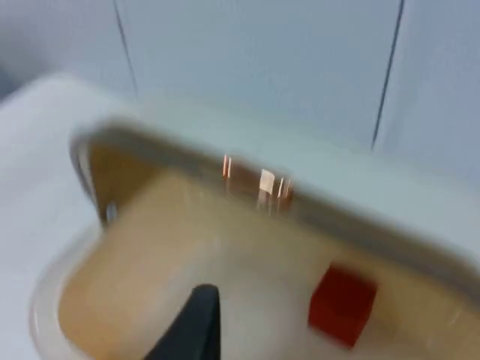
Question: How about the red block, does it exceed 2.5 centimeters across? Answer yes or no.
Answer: Yes

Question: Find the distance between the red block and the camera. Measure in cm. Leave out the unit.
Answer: 42.9

